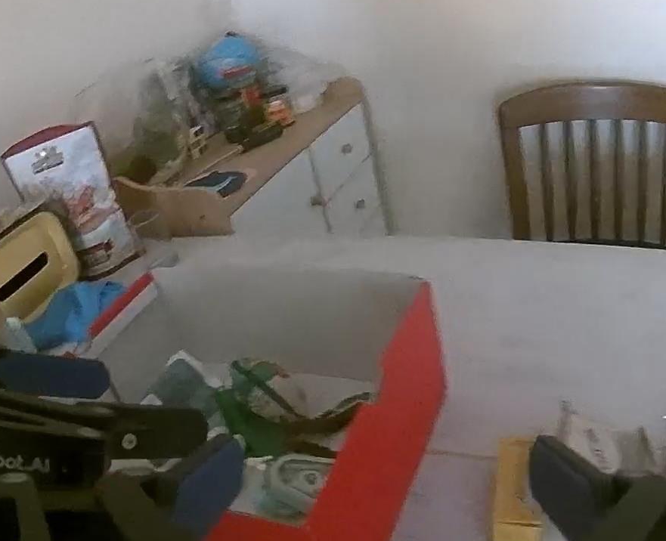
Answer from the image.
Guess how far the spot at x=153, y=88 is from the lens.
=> 1.014 m
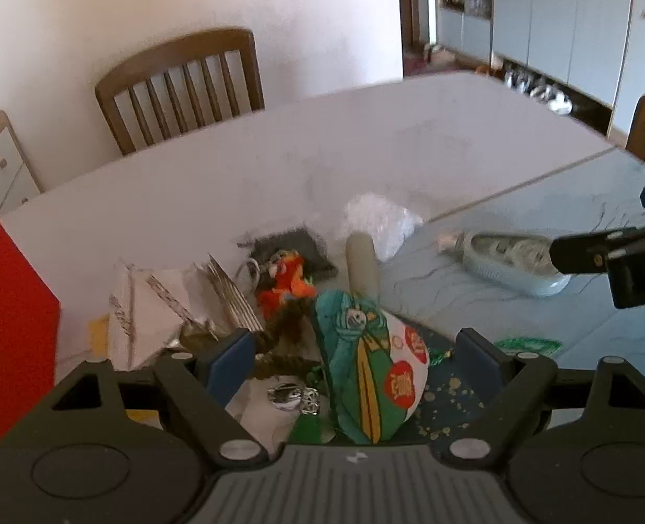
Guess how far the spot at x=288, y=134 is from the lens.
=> 0.430 m
